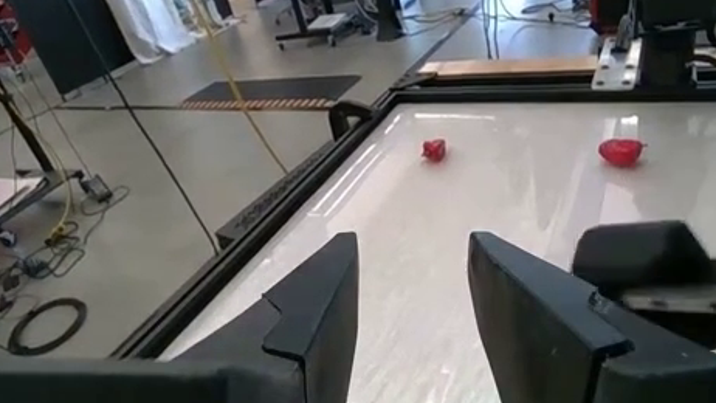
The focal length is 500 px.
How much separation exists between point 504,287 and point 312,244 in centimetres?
46.3

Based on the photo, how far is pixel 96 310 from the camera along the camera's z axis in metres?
2.003

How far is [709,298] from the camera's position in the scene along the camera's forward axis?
17.5 cm

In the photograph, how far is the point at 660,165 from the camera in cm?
51.0

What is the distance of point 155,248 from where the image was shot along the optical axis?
229.5 cm

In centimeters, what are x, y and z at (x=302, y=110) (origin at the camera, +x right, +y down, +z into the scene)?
(-35.1, -58.1, 318.7)

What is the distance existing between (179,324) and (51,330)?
1838 mm

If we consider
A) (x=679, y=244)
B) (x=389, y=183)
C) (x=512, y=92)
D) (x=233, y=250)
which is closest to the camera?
(x=679, y=244)

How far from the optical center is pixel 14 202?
8.857 ft

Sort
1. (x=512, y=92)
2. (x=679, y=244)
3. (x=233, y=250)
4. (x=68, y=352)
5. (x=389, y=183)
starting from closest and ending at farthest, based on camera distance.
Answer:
(x=679, y=244) < (x=233, y=250) < (x=389, y=183) < (x=512, y=92) < (x=68, y=352)

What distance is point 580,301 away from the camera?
0.074 metres

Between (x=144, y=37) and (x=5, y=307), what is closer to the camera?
(x=5, y=307)

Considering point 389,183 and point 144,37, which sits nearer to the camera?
point 389,183

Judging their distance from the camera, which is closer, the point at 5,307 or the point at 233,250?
the point at 233,250

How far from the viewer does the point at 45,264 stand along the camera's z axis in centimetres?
239.3

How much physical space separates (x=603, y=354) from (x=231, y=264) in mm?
506

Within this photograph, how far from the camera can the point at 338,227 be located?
55.6 centimetres

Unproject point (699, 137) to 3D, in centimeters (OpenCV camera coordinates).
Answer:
(37.2, -7.0, 53.3)

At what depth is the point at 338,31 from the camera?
443.0cm

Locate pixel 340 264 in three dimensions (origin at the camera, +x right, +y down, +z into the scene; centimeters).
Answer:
(-0.3, 1.1, 8.8)

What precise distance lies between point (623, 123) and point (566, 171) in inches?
4.95

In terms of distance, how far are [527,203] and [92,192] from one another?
2.950m

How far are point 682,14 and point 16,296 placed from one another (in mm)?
2580
